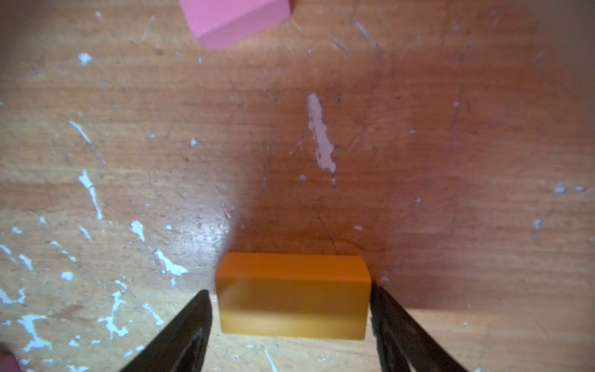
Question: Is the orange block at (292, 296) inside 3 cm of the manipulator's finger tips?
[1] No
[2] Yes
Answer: [2] Yes

